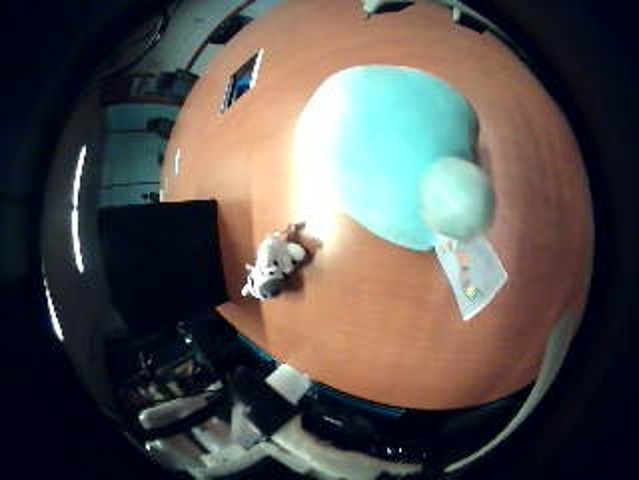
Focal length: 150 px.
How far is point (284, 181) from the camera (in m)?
0.199
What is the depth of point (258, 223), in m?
0.239
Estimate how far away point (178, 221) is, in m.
0.247
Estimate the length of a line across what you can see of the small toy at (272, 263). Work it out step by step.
Real span: about 11.2 cm
Edge pixels: (252, 294), (298, 226)
Apparent span = sqrt((298 - 252)^2 + (294 - 226)^2) = 82 px
